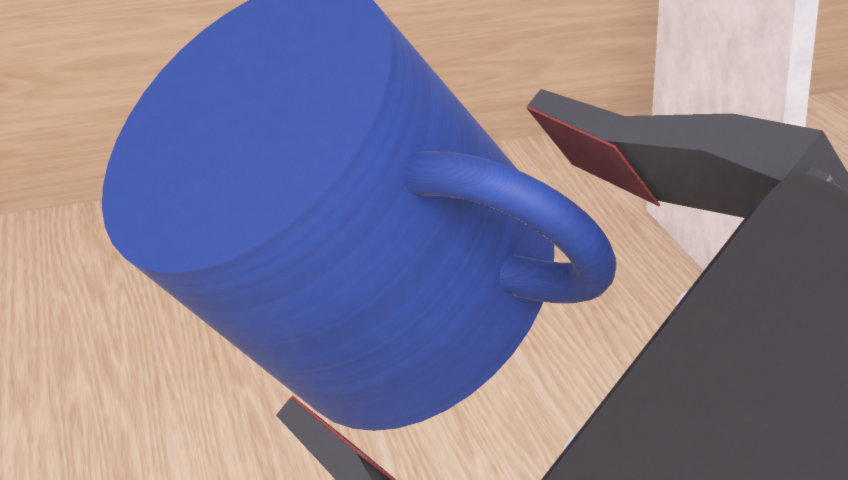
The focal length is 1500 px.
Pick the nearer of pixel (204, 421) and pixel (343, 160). Pixel (343, 160)
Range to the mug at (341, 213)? 12.9 inches
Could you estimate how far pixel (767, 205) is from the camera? 10.6 inches
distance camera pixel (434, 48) 125.1 inches
